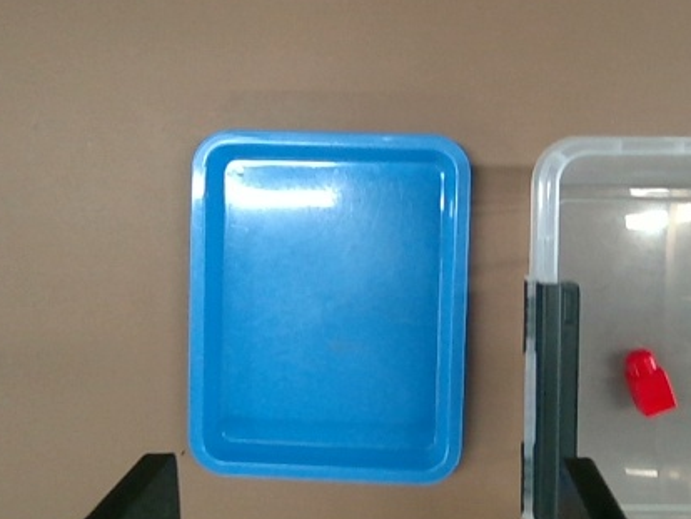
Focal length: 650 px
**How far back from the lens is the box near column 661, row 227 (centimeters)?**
Approximately 62.9 cm.

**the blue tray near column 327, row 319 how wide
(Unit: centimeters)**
Just about 26.5 cm.

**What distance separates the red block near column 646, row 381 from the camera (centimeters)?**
The red block near column 646, row 381 sits about 60.5 cm away.

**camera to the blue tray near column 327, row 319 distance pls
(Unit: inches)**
Depth: 25.4 in.

